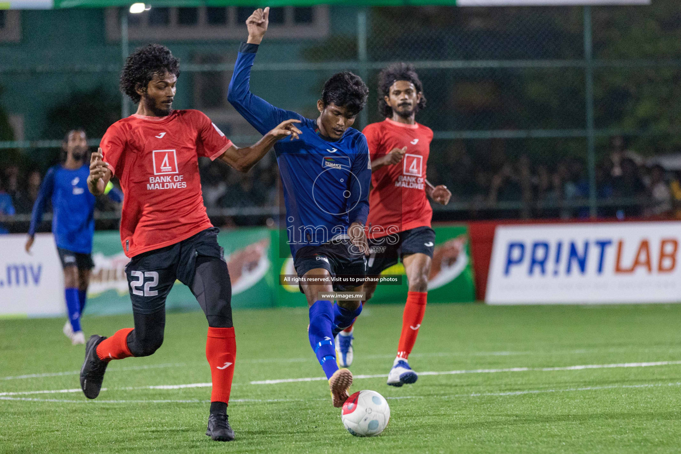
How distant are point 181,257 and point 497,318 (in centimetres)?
1463

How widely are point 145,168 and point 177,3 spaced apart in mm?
18368

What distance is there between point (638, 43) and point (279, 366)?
33511 millimetres

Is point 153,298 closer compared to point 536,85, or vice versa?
point 153,298

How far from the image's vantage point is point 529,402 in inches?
452

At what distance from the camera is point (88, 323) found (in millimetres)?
25328

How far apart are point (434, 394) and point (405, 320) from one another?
1322 millimetres

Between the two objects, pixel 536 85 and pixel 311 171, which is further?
pixel 536 85

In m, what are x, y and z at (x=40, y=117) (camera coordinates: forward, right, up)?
(34.22, -5.84, 2.13)

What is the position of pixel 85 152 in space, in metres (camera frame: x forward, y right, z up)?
(20.81, -3.02, 0.88)

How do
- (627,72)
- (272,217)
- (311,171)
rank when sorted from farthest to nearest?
(627,72), (272,217), (311,171)

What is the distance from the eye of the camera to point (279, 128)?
10.1m

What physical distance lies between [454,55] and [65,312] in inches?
708

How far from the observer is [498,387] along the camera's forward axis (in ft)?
42.5

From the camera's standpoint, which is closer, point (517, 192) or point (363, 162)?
point (363, 162)

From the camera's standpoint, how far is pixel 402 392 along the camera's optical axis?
12.9 metres

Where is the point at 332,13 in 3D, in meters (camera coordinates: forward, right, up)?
(42.56, -0.19, 5.17)

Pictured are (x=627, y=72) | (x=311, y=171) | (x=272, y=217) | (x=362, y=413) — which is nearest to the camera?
(x=362, y=413)

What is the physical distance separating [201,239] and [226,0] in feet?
59.0

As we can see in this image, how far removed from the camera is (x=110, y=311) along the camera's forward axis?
27.5 metres

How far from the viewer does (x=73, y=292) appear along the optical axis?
66.7 ft

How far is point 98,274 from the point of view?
1080 inches

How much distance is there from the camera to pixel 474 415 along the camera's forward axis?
35.2 feet
